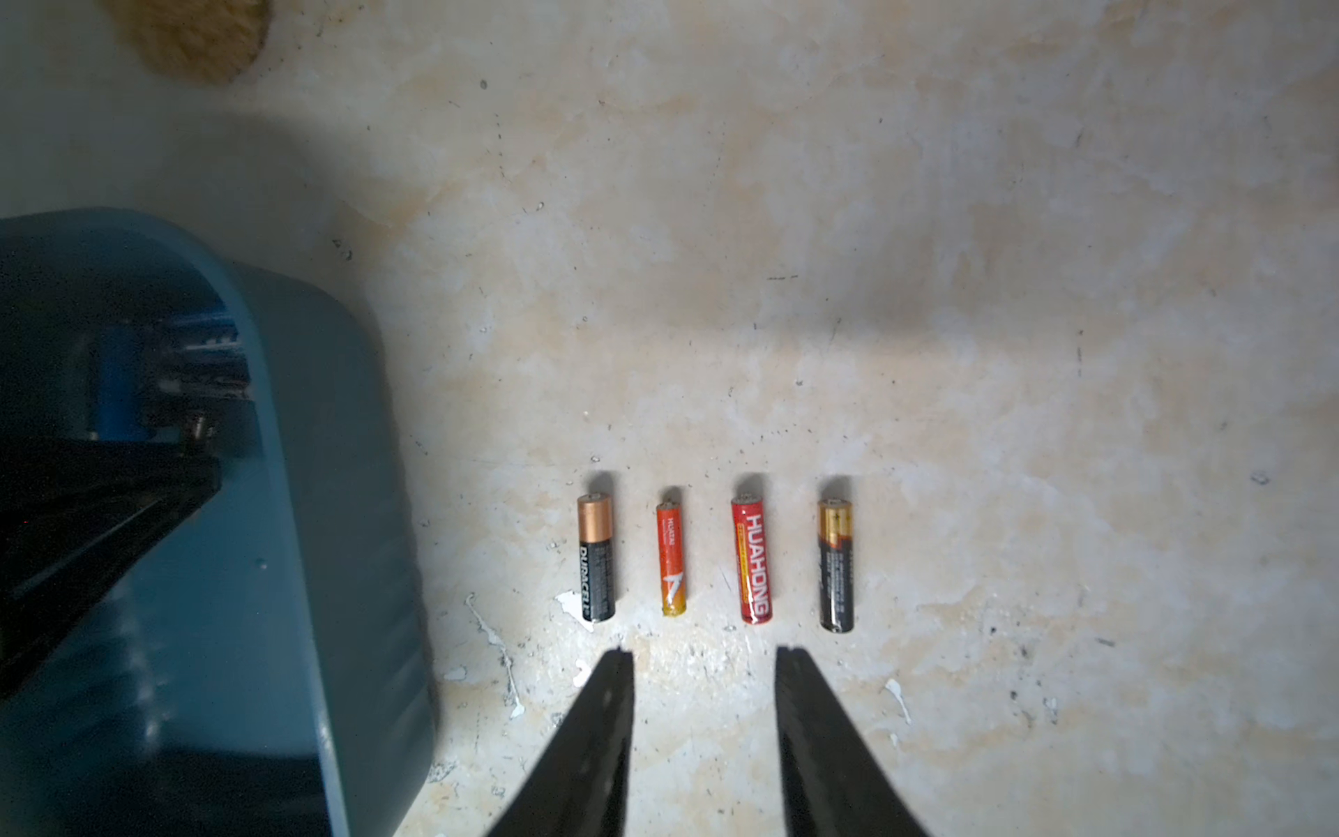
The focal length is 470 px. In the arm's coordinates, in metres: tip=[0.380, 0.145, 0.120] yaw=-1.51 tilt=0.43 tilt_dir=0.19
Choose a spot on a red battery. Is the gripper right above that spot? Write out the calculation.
Red battery: pixel (750, 538)
Going straight down, the gripper lands at: (708, 529)
Error right in the picture ≈ 0.017 m
Error up in the picture ≈ 0.000 m
Picture right, in the arm's axes = (cos(yaw), sin(yaw)) = (cos(-1.51), sin(-1.51)) = (0.061, -0.998)
Picture up, in the arm's axes = (-sin(yaw), cos(yaw)) = (0.998, 0.061)
Move = error right * picture right + error up * picture up = 0.017 * (0.061, -0.998) + 0.000 * (0.998, 0.061) = (0.001, -0.017) m
Goal = tip + move = (0.380, 0.145) + (0.001, -0.017) = (0.381, 0.128) m
Length of the move = sqrt(0.001^2 + (-0.017)^2) = 0.017 m
Lined up (within 0.02 m)? 0.017 < 0.02, so yes
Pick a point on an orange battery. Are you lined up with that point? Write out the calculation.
Orange battery: pixel (667, 513)
Going straight down, the gripper lands at: (708, 529)
Error right in the picture ≈ -0.017 m
Error up in the picture ≈ 0.009 m
Picture right, in the arm's axes = (cos(yaw), sin(yaw)) = (cos(-1.51), sin(-1.51)) = (0.061, -0.998)
Picture up, in the arm's axes = (-sin(yaw), cos(yaw)) = (0.998, 0.061)
Move = error right * picture right + error up * picture up = -0.017 * (0.061, -0.998) + 0.009 * (0.998, 0.061) = (0.008, 0.018) m
Goal = tip + move = (0.380, 0.145) + (0.008, 0.018) = (0.388, 0.163) m
Length of the move = sqrt(0.008^2 + 0.018^2) = 0.01970 m
Lined up (within 0.02 m)? 0.01970 < 0.02, so yes
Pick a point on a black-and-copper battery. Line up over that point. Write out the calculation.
Black-and-copper battery: pixel (834, 510)
Going straight down, the gripper lands at: (708, 529)
Error right in the picture ≈ 0.050 m
Error up in the picture ≈ 0.011 m
Picture right, in the arm's axes = (cos(yaw), sin(yaw)) = (cos(-1.51), sin(-1.51)) = (0.061, -0.998)
Picture up, in the arm's axes = (-sin(yaw), cos(yaw)) = (0.998, 0.061)
Move = error right * picture right + error up * picture up = 0.050 * (0.061, -0.998) + 0.011 * (0.998, 0.061) = (0.014, -0.049) m
Goal = tip + move = (0.380, 0.145) + (0.014, -0.049) = (0.394, 0.096) m
Length of the move = sqrt(0.014^2 + (-0.049)^2) = 0.051 m
Already lined up (within 0.02 m)? 0.051 >= 0.02, so no
